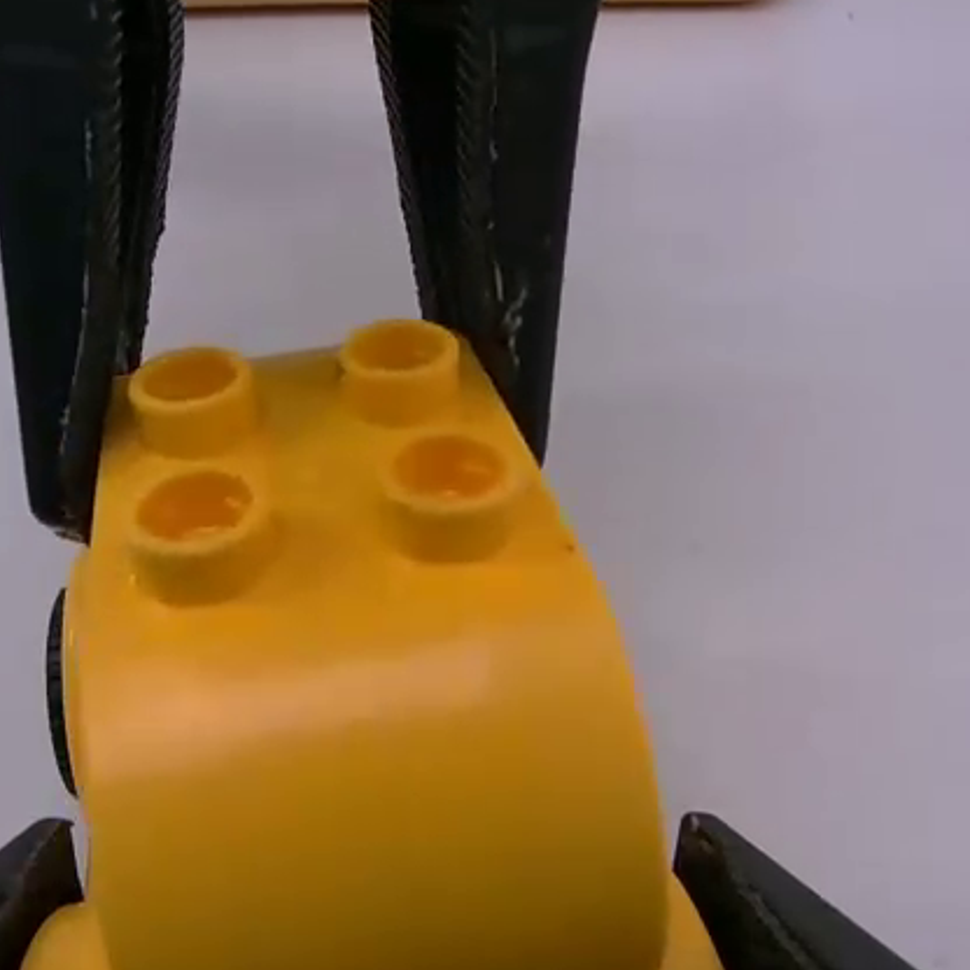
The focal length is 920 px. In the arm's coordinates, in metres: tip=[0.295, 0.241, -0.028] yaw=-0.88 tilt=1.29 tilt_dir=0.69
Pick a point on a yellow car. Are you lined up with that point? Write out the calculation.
Yellow car: pixel (348, 689)
Where the gripper would land if lowered straight down: (382, 870)
Gap right in the image ≈ -0.003 m
Gap up in the image ≈ -0.011 m, ignoring height (the point only appears above the landing spot because of the viewpoint)
Image right, in the arm's axes = (cos(yaw), sin(yaw)) = (cos(-0.88), sin(-0.88)) = (0.637, -0.771)
Image up, in the arm's axes = (-sin(yaw), cos(yaw)) = (0.771, 0.637)
Move = gap right × image right + gap up × image up = -0.003 × (0.637, -0.771) + (-0.011) × (0.771, 0.637) = (-0.010, -0.005) m
Target = tip + move = (0.295, 0.241) + (-0.010, -0.005) = (0.285, 0.236) m
Distance to move = √((-0.010)² + (-0.005)²) = 0.011 m
Lined up (within 0.02 m)? 0.011 < 0.02, so yes
